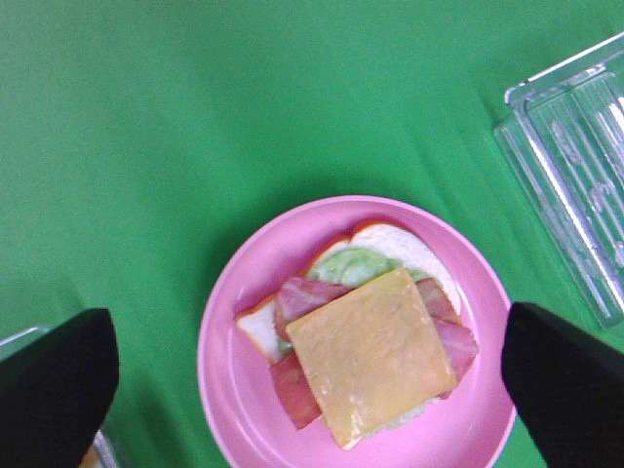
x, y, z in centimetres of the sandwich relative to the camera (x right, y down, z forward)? [3.3, 7.9, 30.1]
